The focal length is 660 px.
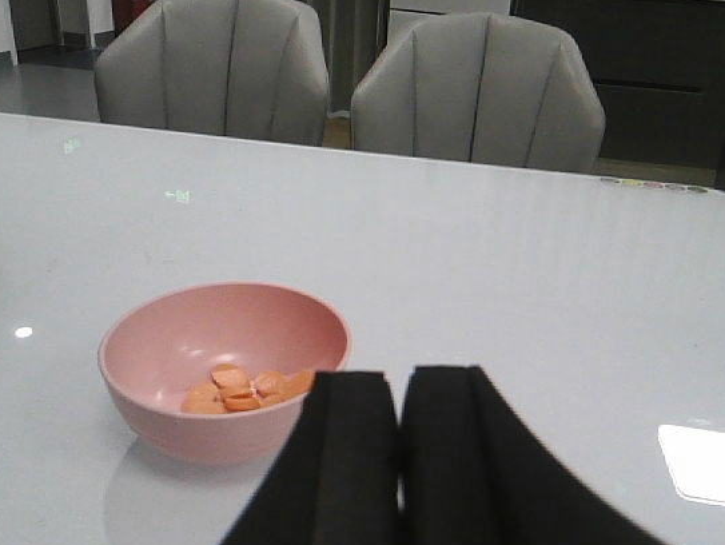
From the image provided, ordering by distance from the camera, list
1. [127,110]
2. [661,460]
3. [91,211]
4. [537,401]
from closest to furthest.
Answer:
[661,460], [537,401], [91,211], [127,110]

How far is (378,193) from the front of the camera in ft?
2.54

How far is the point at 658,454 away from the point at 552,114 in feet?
3.08

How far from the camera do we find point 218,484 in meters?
0.36

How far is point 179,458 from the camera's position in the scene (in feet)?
1.23

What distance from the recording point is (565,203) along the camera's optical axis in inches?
30.68

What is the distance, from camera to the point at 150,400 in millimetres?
389

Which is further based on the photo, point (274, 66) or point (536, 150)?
point (274, 66)

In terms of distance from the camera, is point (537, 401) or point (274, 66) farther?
point (274, 66)

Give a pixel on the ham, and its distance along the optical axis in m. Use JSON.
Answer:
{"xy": [247, 389], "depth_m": 0.401}

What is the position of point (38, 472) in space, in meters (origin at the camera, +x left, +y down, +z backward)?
(0.170, 0.104, -0.360)

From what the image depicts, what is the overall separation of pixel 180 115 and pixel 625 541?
4.739 feet

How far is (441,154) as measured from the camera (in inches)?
52.19

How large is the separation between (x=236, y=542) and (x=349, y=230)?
0.60 meters

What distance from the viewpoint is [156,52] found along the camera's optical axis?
1.35m

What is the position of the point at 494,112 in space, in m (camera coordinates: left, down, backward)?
(-0.263, -0.318, -1.289)

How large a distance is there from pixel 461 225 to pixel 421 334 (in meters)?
0.23

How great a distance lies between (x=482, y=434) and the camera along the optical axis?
0.314ft
